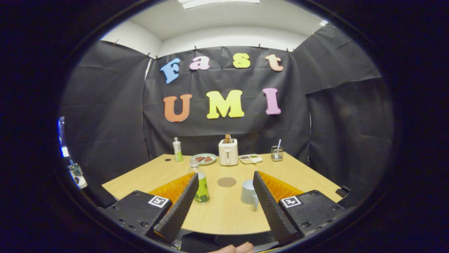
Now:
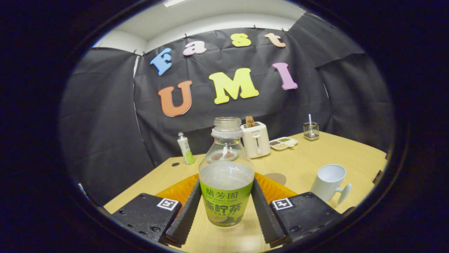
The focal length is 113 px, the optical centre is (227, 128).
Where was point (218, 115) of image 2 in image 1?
[207, 127]
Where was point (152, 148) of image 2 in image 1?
[151, 144]
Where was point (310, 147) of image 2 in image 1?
[270, 166]
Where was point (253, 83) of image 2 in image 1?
[241, 105]
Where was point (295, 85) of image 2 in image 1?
[278, 111]
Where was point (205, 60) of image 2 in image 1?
[206, 77]
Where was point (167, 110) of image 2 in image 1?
[168, 116]
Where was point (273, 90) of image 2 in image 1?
[256, 114]
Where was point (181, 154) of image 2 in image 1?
[173, 153]
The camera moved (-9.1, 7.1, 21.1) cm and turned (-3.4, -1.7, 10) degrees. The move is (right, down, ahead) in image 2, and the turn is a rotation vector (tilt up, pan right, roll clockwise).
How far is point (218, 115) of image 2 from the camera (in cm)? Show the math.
Same point in image 1: (207, 127)
Lens distortion: small
Without the rotation = (207, 127) rotated by (3.4, 1.7, -10) degrees = (210, 124)
Parallax in y = 124 - 115 = 9 px, too small to triangulate
Depth by eye ≈ 82.5 cm
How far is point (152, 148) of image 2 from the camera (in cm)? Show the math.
Same point in image 1: (151, 144)
Lens distortion: too large to triangulate
Depth by eye ≈ 83.1 cm
